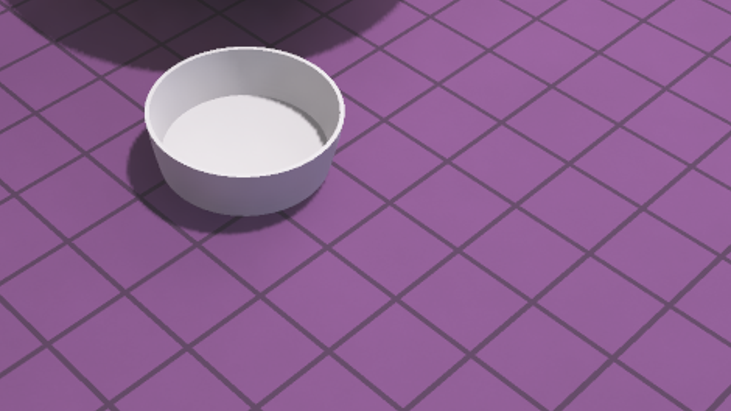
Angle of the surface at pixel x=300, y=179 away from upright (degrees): 10°
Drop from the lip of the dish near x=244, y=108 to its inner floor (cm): 1.6 cm
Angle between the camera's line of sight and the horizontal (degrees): 45°
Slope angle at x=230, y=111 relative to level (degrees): 0°
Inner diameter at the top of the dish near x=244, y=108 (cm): 5.6 cm
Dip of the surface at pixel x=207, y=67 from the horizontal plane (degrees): 82°
